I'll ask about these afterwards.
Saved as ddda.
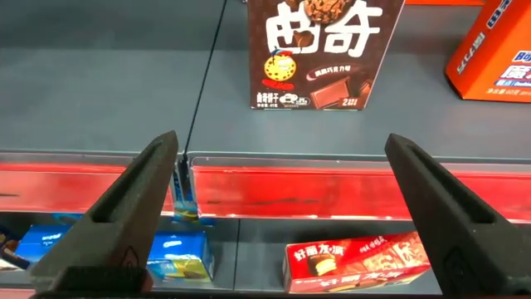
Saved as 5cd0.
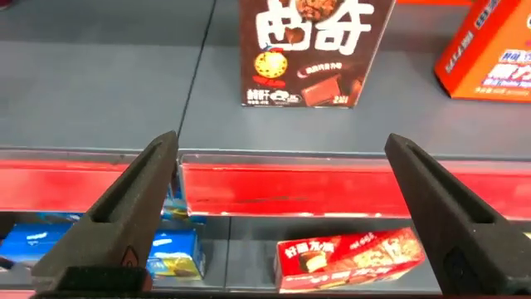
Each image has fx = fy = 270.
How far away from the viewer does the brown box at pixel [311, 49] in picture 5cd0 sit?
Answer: 18.2 cm.
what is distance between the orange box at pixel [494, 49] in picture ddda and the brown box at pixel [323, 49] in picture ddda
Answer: 13.2 cm.
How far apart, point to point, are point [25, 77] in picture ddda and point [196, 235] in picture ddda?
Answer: 29.3 cm.
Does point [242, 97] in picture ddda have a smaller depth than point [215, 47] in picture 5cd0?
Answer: Yes.
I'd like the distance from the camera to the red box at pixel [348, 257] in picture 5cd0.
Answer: 43.0 cm.
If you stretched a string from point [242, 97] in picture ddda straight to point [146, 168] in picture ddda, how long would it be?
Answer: 14.7 cm.
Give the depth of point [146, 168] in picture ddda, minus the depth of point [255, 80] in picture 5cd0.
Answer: -10.6 cm.
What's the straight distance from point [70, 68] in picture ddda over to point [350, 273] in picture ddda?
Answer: 44.5 cm.
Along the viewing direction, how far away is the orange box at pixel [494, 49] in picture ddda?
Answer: 20.0 cm.
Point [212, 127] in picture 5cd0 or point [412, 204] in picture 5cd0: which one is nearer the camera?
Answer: Point [412, 204] in picture 5cd0.
